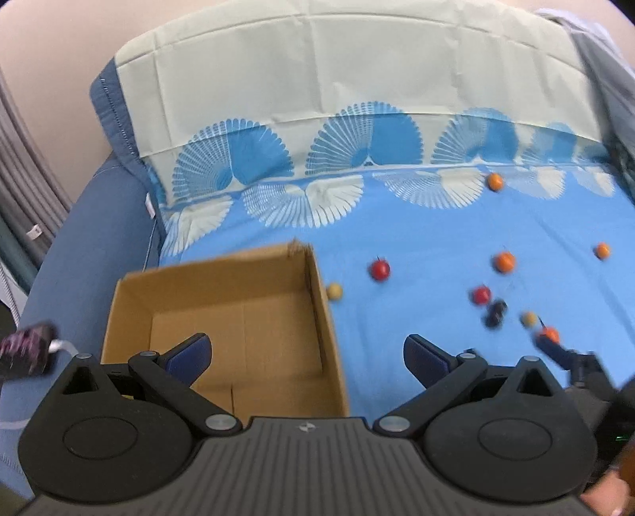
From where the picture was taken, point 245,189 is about 62.6 centimeters away.
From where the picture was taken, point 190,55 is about 42.9 centimeters away.
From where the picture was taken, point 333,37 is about 43.8 centimeters away.
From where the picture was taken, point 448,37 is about 43.3 centimeters away.
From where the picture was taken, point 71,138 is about 62.2 centimeters away.
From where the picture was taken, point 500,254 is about 44.6 centimeters away.
